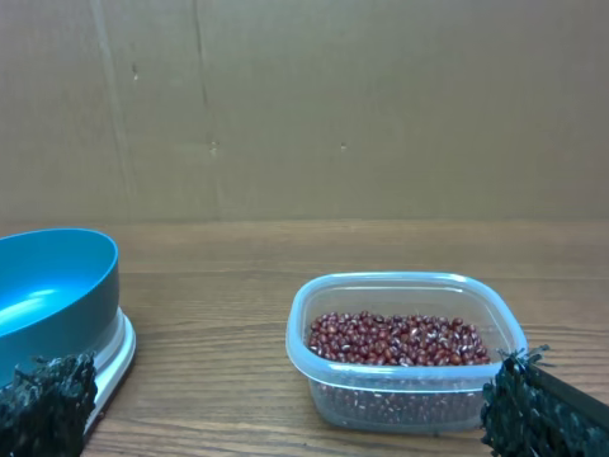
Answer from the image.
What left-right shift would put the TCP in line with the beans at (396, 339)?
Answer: Right 7 cm.
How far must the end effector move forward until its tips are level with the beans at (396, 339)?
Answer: 18 cm.
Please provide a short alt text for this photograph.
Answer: Dark red beans in a clear container beside a blue bowl on a wooden surface.
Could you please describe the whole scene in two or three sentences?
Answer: A translucent plastic container partly filled with small, dark red beans rests on a brown wood-grain surface. At the left edge, a blue bowl sits on a white base and is only partly in view. Dark, rough-textured gripper tips appear in the lower corners, and a plain brownish panel forms the background.
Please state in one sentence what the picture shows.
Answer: The picture shows a clear plastic container of small dark red beans on a wooden surface, with part of a blue bowl at the left.
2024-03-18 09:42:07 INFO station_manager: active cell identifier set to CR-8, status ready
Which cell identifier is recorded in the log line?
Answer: The recorded cell identifier is CR-8.
